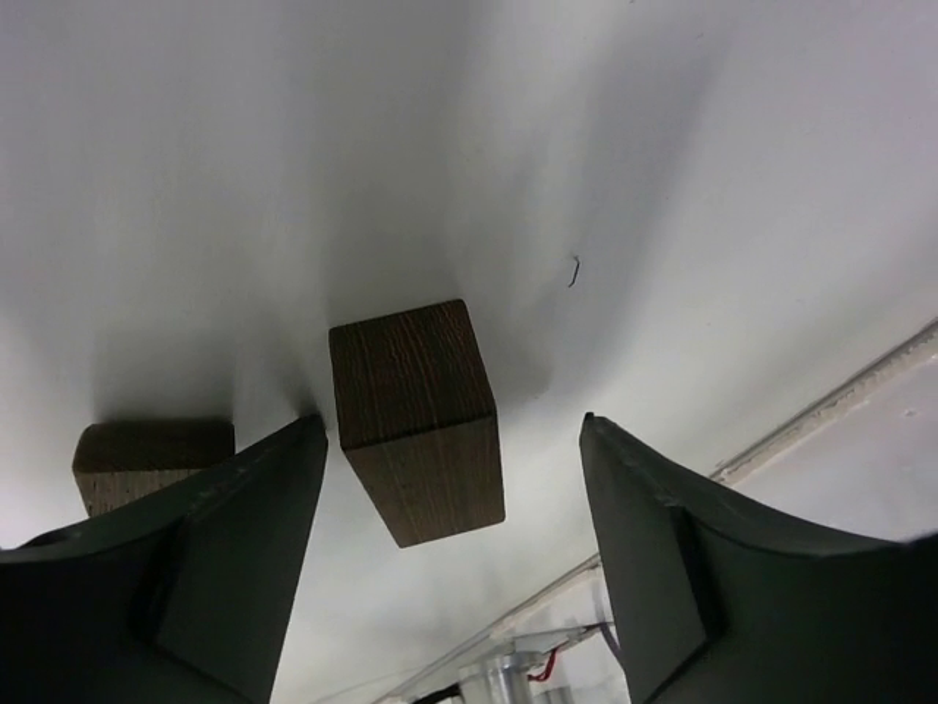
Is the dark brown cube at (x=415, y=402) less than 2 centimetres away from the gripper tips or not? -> no
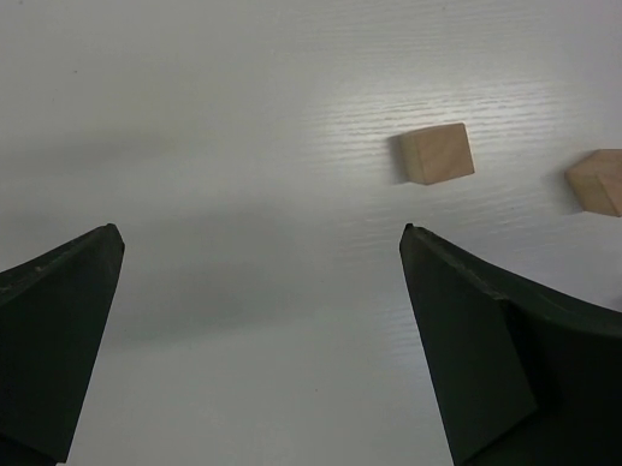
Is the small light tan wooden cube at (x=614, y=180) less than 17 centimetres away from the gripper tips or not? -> no
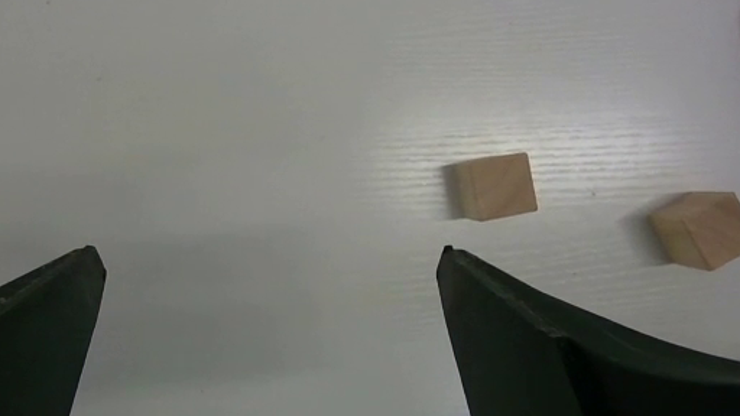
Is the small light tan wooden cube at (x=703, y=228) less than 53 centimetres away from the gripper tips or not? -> yes
